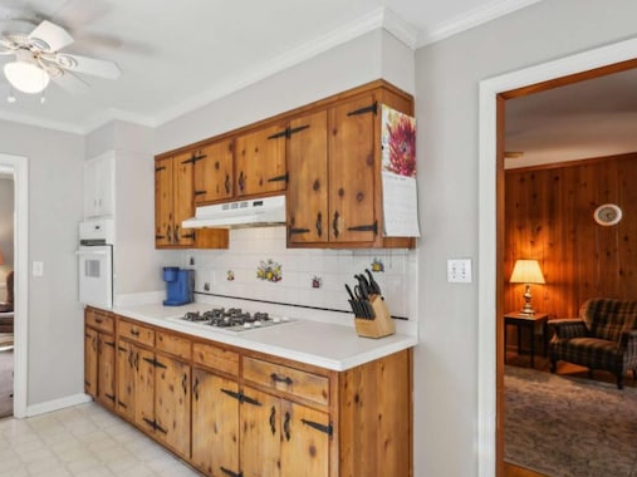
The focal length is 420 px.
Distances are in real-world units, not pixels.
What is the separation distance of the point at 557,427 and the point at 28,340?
4254 mm

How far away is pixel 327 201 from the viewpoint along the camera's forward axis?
7.20 feet

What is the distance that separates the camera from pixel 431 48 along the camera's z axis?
2.24 metres

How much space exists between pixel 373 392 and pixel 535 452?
1.70 meters

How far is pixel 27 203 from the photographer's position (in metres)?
3.31

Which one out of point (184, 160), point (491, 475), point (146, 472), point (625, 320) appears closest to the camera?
point (491, 475)

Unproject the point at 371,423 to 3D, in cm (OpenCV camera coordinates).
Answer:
(24, 85, 192)

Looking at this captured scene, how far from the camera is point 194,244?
10.4 feet

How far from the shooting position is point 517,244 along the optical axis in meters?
5.80

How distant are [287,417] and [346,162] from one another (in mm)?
1259

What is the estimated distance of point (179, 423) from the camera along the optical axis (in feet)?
8.32

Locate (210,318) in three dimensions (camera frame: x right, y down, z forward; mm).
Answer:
(-705, 518, 2653)

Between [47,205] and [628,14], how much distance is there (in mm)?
3951

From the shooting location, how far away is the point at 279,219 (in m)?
2.45

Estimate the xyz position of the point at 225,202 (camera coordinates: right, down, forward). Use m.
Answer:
(-0.64, -0.24, 2.81)

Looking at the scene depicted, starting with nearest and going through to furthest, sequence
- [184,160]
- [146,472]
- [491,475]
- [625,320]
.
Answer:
[491,475] → [146,472] → [184,160] → [625,320]

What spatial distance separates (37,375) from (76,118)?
7.22 ft

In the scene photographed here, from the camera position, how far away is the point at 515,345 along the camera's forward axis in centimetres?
577

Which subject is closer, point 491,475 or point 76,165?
point 491,475

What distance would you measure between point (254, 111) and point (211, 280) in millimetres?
1512

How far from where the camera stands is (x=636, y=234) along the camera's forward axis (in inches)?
196

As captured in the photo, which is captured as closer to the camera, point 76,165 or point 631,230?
point 76,165

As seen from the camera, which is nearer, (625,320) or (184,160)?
(184,160)
